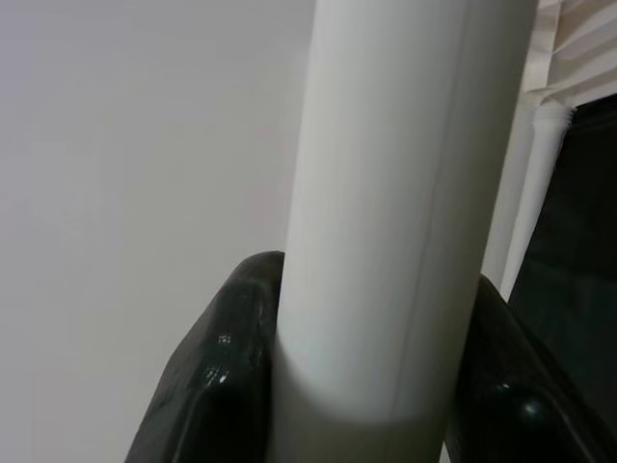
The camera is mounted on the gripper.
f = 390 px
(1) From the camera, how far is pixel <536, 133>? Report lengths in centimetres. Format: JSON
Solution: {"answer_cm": 55.3}
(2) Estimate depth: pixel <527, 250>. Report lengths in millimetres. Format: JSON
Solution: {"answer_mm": 596}
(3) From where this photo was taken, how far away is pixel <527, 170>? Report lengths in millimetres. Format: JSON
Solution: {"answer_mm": 568}
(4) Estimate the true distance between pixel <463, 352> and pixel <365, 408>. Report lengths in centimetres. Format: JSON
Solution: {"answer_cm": 1.9}
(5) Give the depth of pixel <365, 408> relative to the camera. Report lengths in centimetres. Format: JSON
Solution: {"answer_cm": 5.9}
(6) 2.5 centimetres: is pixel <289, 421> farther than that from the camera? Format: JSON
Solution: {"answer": true}
